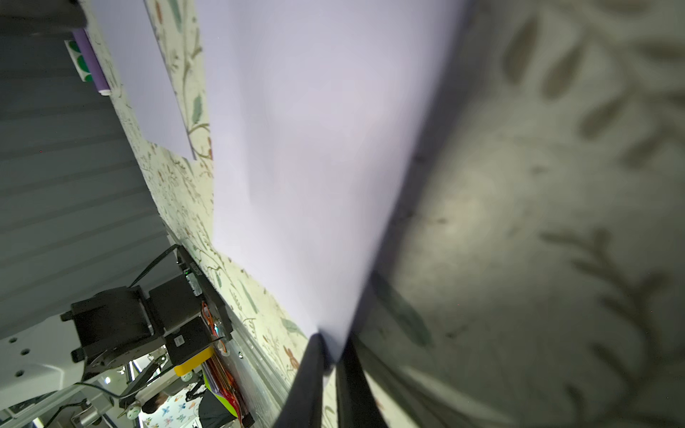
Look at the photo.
camera range to the surface at (543, 278)	4 cm
the surface at (150, 152) camera range	32 cm
d_depth(the surface at (395, 314), the surface at (582, 41))	4 cm
depth to the surface at (269, 68)	6 cm
camera range to the surface at (156, 270)	62 cm
estimated depth of the surface at (57, 235)	49 cm
